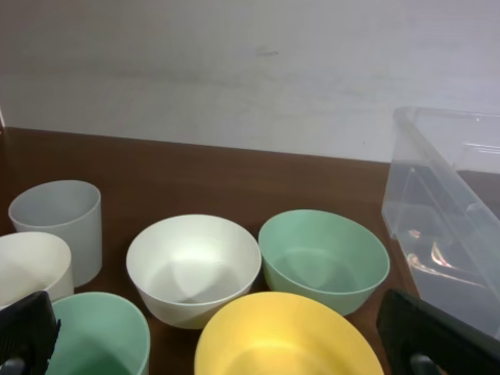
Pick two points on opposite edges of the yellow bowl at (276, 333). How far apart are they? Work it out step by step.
Real size ≈ 11.0 cm
Edges: (202, 333), (359, 333)
Apparent size = 359 − 202 = 157 px
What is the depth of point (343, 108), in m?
0.569
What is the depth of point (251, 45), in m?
0.545
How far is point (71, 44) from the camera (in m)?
0.589
